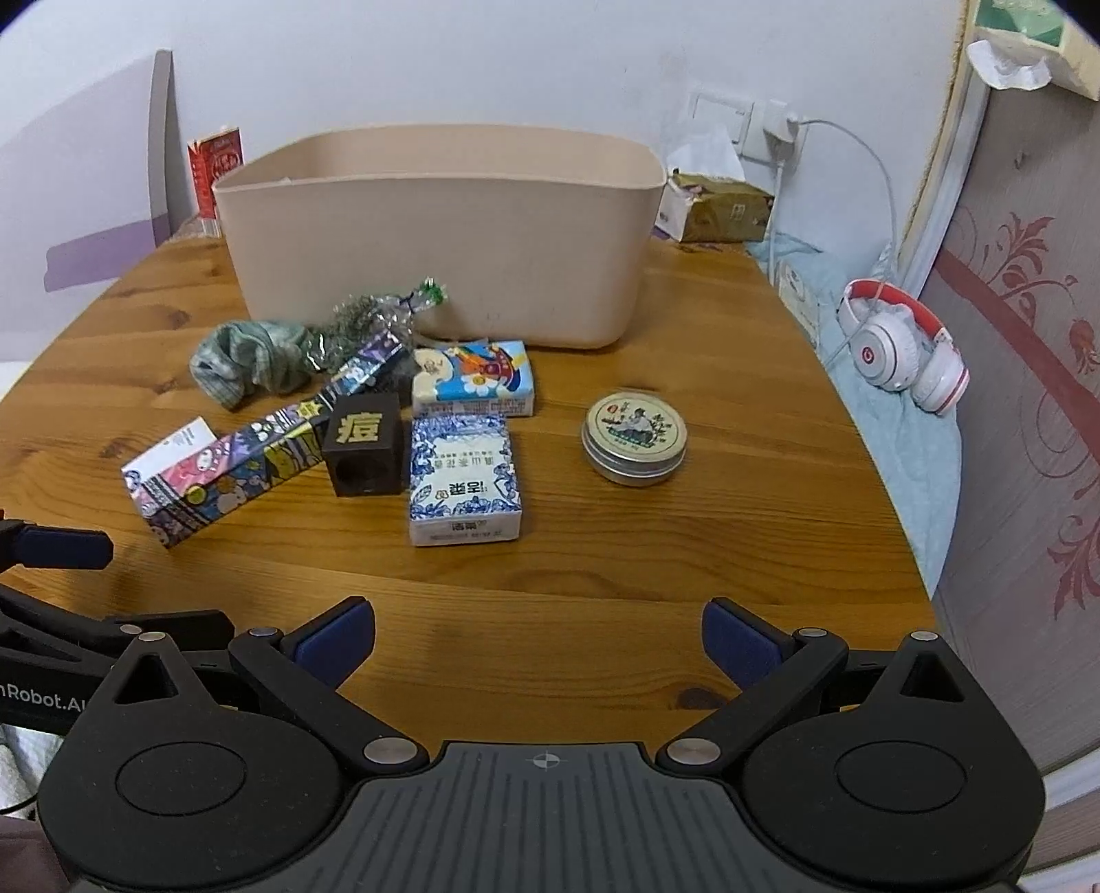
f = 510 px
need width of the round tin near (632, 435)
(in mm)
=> 52
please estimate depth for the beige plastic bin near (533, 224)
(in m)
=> 0.248
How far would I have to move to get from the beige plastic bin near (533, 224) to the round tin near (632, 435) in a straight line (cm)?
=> 12.4
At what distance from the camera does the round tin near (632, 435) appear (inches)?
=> 9.8
